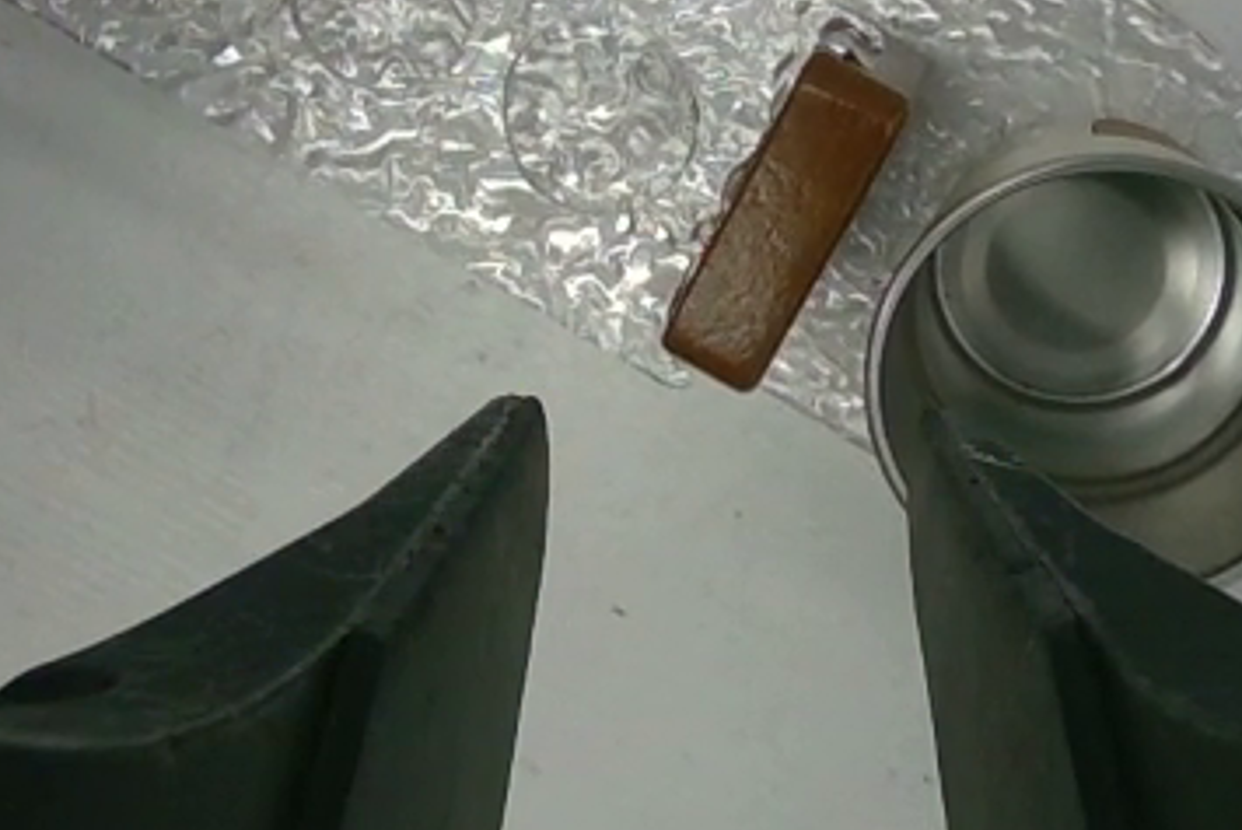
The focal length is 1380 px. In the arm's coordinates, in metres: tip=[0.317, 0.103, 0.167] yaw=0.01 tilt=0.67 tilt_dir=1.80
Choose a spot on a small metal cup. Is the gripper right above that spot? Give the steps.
Small metal cup: at (1117, 320)
Going straight down, the gripper lands at: (812, 272)
Error right in the picture ≈ 0.059 m
Error up in the picture ≈ -0.026 m
Picture right, in the arm's axes = (cos(yaw), sin(yaw)) = (cos(0.01), sin(0.01)) = (1.000, 0.010)
Picture up, in the arm's axes = (-sin(yaw), cos(yaw)) = (-0.010, 1.000)
Move = error right * picture right + error up * picture up = 0.059 * (1.000, 0.010) + (-0.026) * (-0.010, 1.000) = (0.059, -0.025) m
New position = tip + move = (0.317, 0.103) + (0.059, -0.025) = (0.376, 0.078) m
Distance to move = sqrt(0.059^2 + (-0.025)^2) = 0.064 m
Lined up (within 0.02 m)? 0.064 >= 0.02, so no
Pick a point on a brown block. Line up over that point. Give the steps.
Brown block: at (813, 166)
Going straight down, the gripper lands at: (812, 272)
Error right in the picture ≈ 0.000 m
Error up in the picture ≈ 0.018 m
Picture right, in the arm's axes = (cos(yaw), sin(yaw)) = (cos(0.01), sin(0.01)) = (1.000, 0.010)
Picture up, in the arm's axes = (-sin(yaw), cos(yaw)) = (-0.010, 1.000)
Move = error right * picture right + error up * picture up = 0.000 * (1.000, 0.010) + 0.018 * (-0.010, 1.000) = (0.000, 0.018) m
New position = tip + move = (0.317, 0.103) + (0.000, 0.018) = (0.317, 0.121) m
Distance to move = sqrt(0.000^2 + 0.018^2) = 0.018 m
Already lined up (within 0.02 m)? 0.018 < 0.02, so yes
